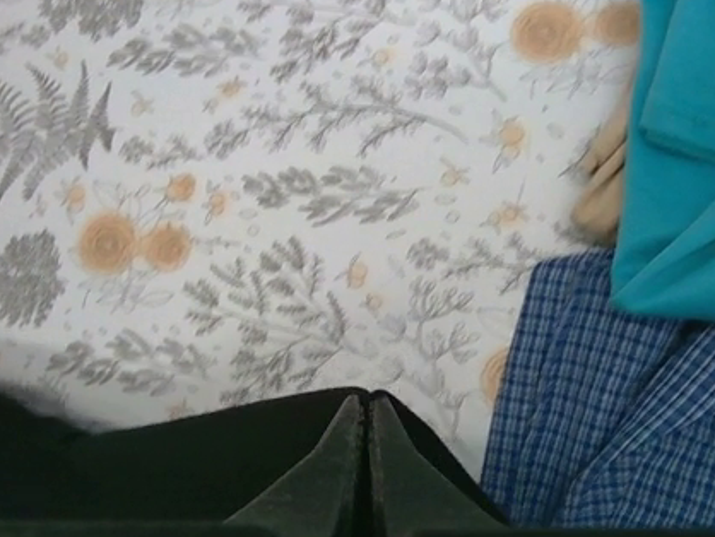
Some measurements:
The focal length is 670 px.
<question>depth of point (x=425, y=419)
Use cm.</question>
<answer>Around 35.1 centimetres.</answer>
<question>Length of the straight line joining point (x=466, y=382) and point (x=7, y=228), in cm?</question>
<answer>Around 31.0 centimetres.</answer>
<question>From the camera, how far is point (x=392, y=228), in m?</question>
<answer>Around 0.383 metres.</answer>
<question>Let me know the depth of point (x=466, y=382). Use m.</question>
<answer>Around 0.352 metres.</answer>
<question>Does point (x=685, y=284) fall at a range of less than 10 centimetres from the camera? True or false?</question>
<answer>False.</answer>
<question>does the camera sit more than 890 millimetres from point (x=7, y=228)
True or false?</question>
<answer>False.</answer>
